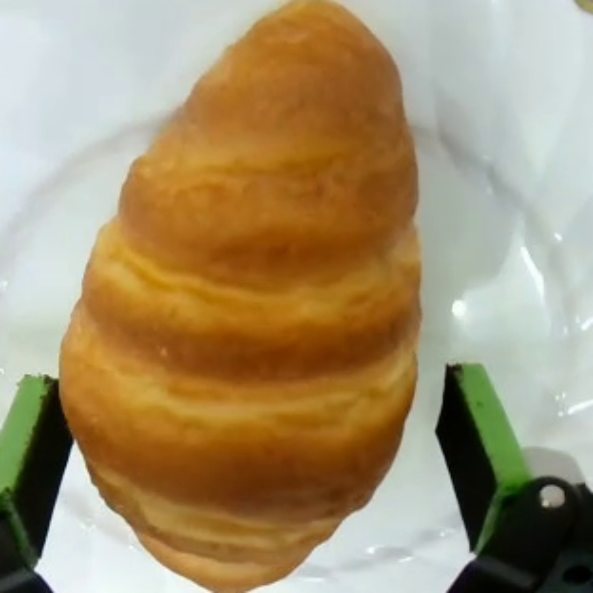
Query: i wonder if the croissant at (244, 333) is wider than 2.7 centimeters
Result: Yes
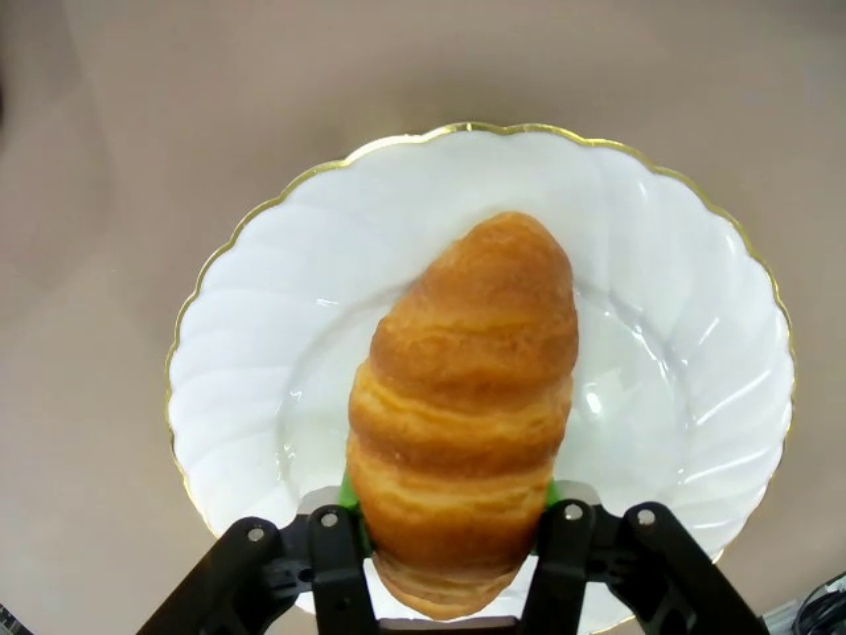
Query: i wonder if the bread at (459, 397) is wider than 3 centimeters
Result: Yes
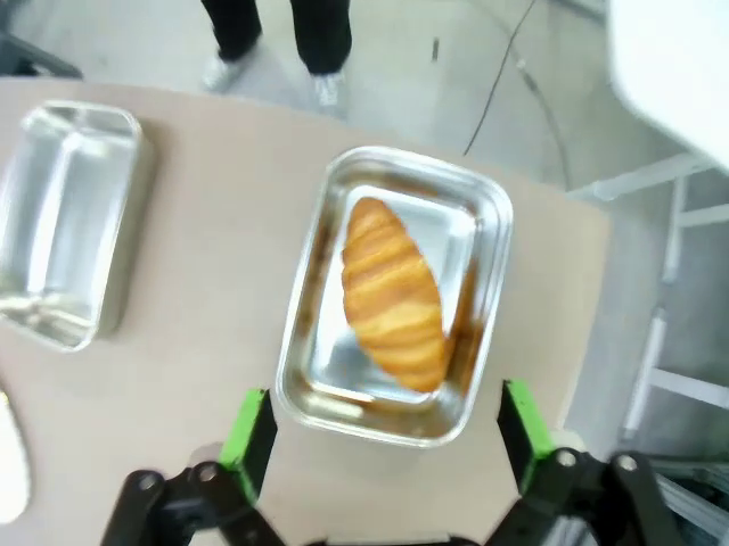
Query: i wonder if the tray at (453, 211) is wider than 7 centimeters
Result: Yes
